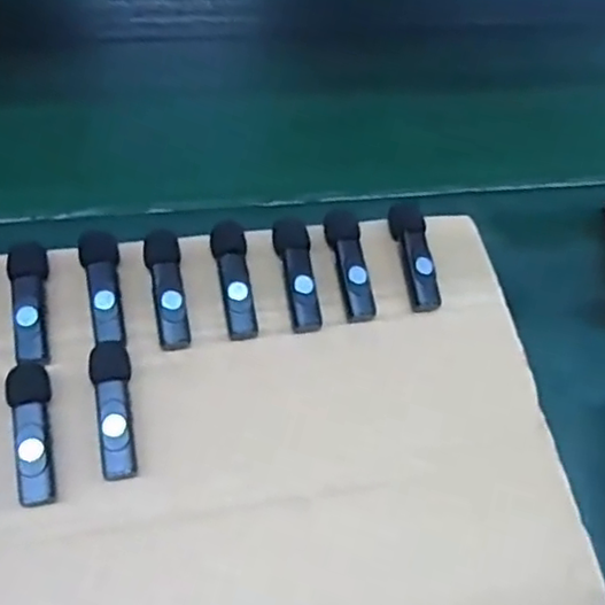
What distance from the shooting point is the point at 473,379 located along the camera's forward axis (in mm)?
385

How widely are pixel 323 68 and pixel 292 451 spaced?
1.126 feet

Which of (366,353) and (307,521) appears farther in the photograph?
(366,353)

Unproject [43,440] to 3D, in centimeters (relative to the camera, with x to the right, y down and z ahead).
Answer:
(-11.8, 6.3, 33.1)

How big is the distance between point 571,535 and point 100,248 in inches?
10.85

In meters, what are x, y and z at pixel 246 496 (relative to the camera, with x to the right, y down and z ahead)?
(-0.027, 0.092, 0.345)

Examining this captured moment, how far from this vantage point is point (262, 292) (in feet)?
1.259

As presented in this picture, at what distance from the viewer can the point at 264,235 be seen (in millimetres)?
395

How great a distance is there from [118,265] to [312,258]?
0.103 metres

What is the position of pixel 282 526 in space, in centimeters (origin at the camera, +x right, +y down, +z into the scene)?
(-0.9, 10.4, 34.1)

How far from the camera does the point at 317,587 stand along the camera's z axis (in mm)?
329

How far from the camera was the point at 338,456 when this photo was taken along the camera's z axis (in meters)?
0.361

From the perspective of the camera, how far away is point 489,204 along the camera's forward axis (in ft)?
1.639

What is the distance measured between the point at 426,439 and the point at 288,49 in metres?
0.351

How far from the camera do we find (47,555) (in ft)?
1.055

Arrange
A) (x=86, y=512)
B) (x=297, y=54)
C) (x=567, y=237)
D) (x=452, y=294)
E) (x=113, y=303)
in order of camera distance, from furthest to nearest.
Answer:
(x=297, y=54) → (x=567, y=237) → (x=452, y=294) → (x=113, y=303) → (x=86, y=512)

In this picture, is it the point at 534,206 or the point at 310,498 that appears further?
the point at 534,206

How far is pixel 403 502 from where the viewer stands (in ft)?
1.160

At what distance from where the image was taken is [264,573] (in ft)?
1.083

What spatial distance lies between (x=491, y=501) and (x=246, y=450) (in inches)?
4.81

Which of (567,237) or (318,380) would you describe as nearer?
(318,380)

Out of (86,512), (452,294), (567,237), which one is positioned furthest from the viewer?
(567,237)

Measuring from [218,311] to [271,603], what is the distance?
142mm
